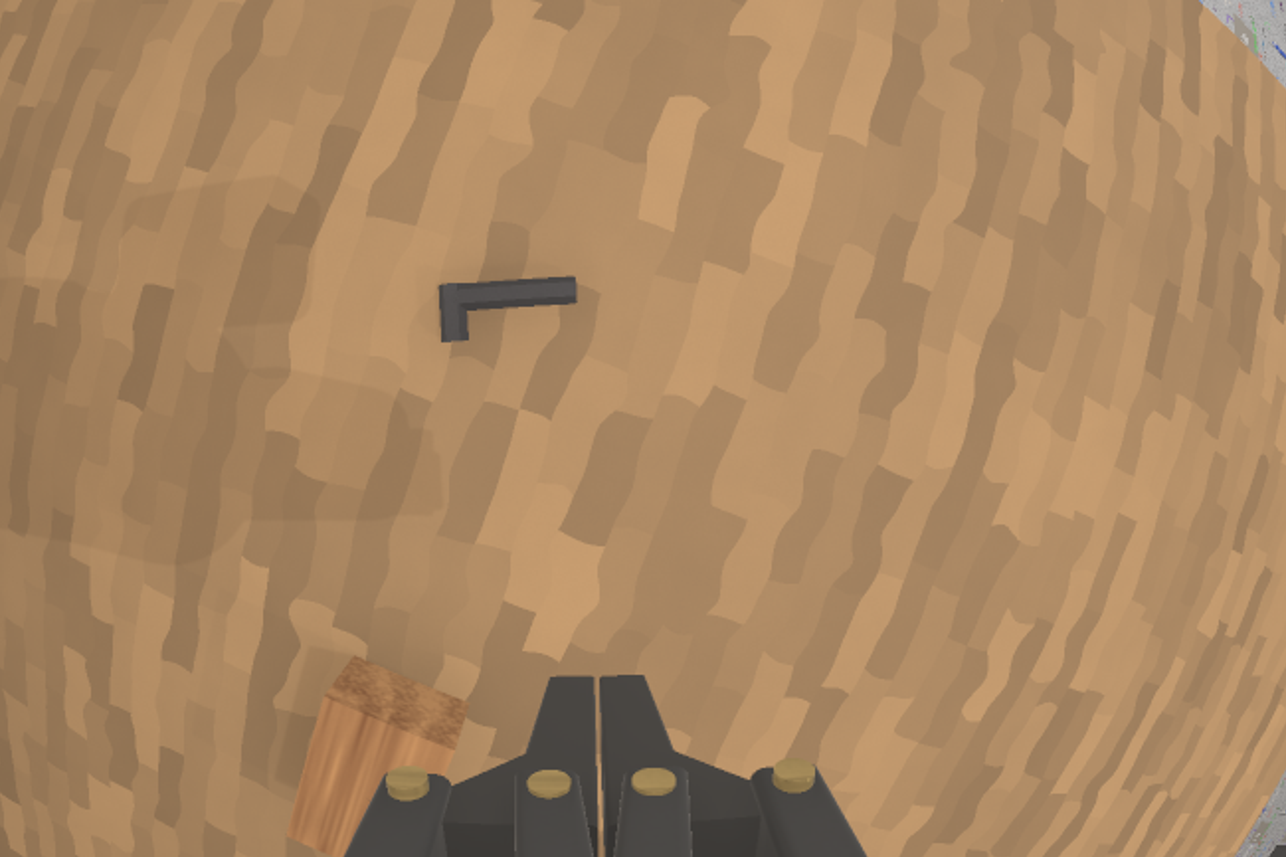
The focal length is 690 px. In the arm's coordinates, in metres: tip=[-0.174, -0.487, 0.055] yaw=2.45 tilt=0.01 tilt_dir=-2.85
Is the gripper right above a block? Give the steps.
Block: at (368, 745)
Spot straight below the gripper: (588, 535)
Gap right in the image ≈ -0.065 m
Gap up in the image ≈ -0.055 m
Image right, in the arm's axes = (cos(yaw), sin(yaw)) = (cos(2.45), sin(2.45)) = (-0.770, 0.638)
Image up, in the arm's axes = (-sin(yaw), cos(yaw)) = (-0.638, -0.770)
Move = gap right × image right + gap up × image up = -0.065 × (-0.770, 0.638) + (-0.055) × (-0.638, -0.770) = (0.085, 0.001) m
Target = tip + move = (-0.174, -0.487) + (0.085, 0.001) = (-0.089, -0.486) m
Distance to move = √(0.085² + 0.001²) = 0.085 m
Lined up (within 0.02 m)? 0.085 ≥ 0.02, so no
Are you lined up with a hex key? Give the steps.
Hex key: at (497, 297)
Spot straight below the gripper: (588, 535)
Gap right in the image ≈ -0.023 m
Gap up in the image ≈ 0.069 m
Image right, in the arm's axes = (cos(yaw), sin(yaw)) = (cos(2.45), sin(2.45)) = (-0.770, 0.638)
Image up, in the arm's axes = (-sin(yaw), cos(yaw)) = (-0.638, -0.770)
Move = gap right × image right + gap up × image up = -0.023 × (-0.770, 0.638) + 0.069 × (-0.638, -0.770) = (-0.026, -0.068) m
Target = tip + move = (-0.174, -0.487) + (-0.026, -0.068) = (-0.200, -0.555) m
Distance to move = √((-0.026)² + (-0.068)²) = 0.073 m
Lined up (within 0.02 m)? 0.073 ≥ 0.02, so no
